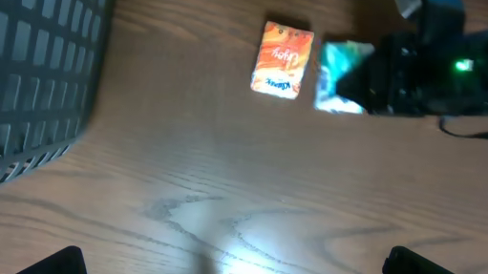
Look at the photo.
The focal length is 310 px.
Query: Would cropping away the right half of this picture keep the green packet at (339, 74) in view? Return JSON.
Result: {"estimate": "no"}
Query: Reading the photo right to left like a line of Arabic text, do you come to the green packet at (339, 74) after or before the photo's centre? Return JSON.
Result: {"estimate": "before"}
